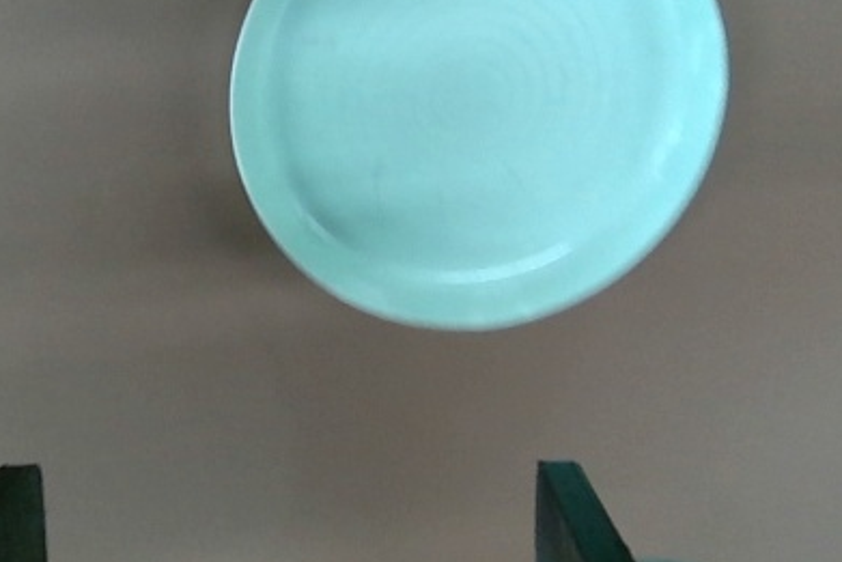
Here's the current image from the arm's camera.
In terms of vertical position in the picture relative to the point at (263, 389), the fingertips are further down.
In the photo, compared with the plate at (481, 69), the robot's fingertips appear lower.
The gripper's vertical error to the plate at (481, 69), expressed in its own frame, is 3.4 inches up.
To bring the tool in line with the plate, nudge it right.
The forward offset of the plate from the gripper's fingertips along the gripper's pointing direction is 6.5 inches.
